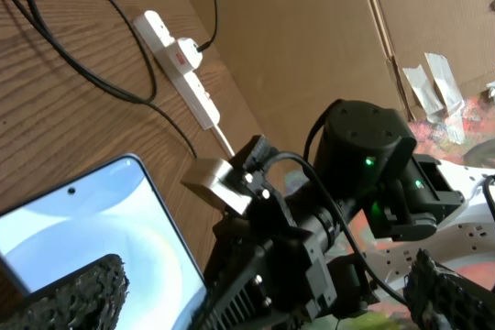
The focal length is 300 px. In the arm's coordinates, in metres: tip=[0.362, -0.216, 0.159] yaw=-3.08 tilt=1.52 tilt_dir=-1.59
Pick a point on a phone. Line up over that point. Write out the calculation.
Phone: at (89, 220)
Spot straight below the gripper: left of the image
Error right in the image: about -0.024 m, after correcting for the viewing angle (in raw pixels, the point is right of the landing spot)
Error up in the image: about 0.045 m
Image right, in the arm's axes = (cos(yaw), sin(yaw)) = (cos(-3.08), sin(-3.08)) = (-0.998, -0.062)
Image up, in the arm's axes = (-sin(yaw), cos(yaw)) = (0.062, -0.998)
Move = error right * image right + error up * image up = -0.024 * (-0.998, -0.062) + 0.045 * (0.062, -0.998) = (0.027, -0.043) m
Goal = tip + move = (0.362, -0.216) + (0.027, -0.043) = (0.389, -0.259) m
Distance to move = sqrt(0.027^2 + (-0.043)^2) = 0.051 m
Lined up already (within 0.02 m)? 0.051 >= 0.02, so no
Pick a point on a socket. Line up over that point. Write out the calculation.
Socket: at (181, 66)
Spot straight below the gripper: left of the image
Error right in the image: about -0.039 m, after correcting for the viewing angle (in raw pixels, the point is right of the landing spot)
Error up in the image: about 0.408 m
Image right, in the arm's axes = (cos(yaw), sin(yaw)) = (cos(-3.08), sin(-3.08)) = (-0.998, -0.062)
Image up, in the arm's axes = (-sin(yaw), cos(yaw)) = (0.062, -0.998)
Move = error right * image right + error up * image up = -0.039 * (-0.998, -0.062) + 0.408 * (0.062, -0.998) = (0.064, -0.405) m
Goal = tip + move = (0.362, -0.216) + (0.064, -0.405) = (0.426, -0.621) m
Distance to move = sqrt(0.064^2 + (-0.405)^2) = 0.410 m
Lined up already (within 0.02 m)? 0.410 >= 0.02, so no
